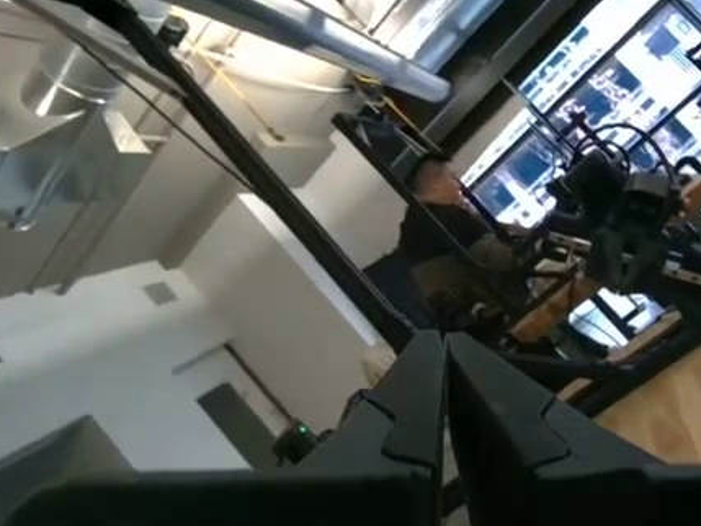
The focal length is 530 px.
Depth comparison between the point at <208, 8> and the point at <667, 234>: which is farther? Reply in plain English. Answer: The point at <208, 8>, it's more distant.
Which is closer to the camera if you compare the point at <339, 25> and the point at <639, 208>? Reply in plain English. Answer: It looks like the point at <639, 208> is nearer.
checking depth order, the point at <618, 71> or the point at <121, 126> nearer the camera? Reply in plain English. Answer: The point at <121, 126> sits closer.
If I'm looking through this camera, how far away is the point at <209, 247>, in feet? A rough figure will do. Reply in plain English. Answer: That's 16 feet.
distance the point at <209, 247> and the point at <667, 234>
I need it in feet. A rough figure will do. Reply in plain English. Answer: That's roughly 15 feet.
